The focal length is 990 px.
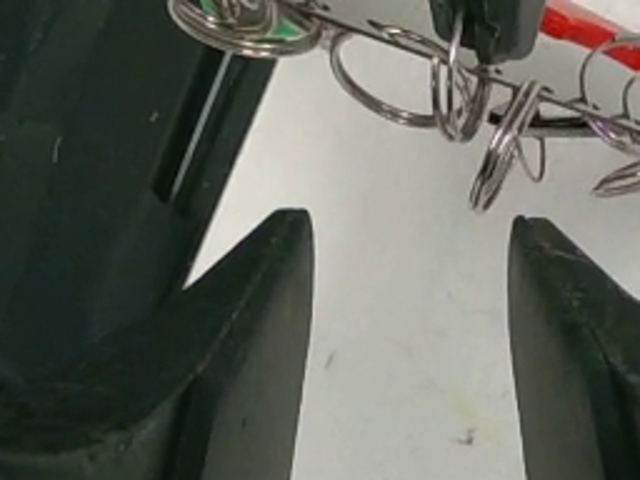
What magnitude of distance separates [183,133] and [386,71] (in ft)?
0.248

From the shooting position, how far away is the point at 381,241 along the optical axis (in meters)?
0.315

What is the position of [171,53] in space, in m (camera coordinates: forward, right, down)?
(0.332, -0.049, -0.063)

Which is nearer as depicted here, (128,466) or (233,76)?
(128,466)

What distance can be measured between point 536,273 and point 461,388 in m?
0.201

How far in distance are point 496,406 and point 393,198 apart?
7.2 centimetres

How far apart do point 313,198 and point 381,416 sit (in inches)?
2.87

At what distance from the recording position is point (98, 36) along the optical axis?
0.340m

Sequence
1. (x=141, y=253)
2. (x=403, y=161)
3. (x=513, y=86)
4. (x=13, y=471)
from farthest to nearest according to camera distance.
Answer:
(x=141, y=253)
(x=403, y=161)
(x=513, y=86)
(x=13, y=471)

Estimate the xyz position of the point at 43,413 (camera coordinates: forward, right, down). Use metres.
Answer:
(0.078, -0.020, 0.013)

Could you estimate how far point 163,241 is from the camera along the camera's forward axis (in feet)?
1.143

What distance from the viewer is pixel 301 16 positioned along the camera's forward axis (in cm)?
14.2

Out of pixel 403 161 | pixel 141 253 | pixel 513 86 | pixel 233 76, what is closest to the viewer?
pixel 513 86

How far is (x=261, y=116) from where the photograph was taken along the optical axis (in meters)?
0.323

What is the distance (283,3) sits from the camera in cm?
14.1

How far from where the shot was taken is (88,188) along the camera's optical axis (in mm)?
352

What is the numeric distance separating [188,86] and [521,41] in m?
0.213

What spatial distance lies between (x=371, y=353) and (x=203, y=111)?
0.098 meters

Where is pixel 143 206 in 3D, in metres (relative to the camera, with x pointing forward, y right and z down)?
(0.347, -0.060, -0.012)

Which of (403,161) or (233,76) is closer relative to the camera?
(403,161)

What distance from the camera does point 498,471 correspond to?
0.312m

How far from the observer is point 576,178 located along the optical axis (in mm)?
289
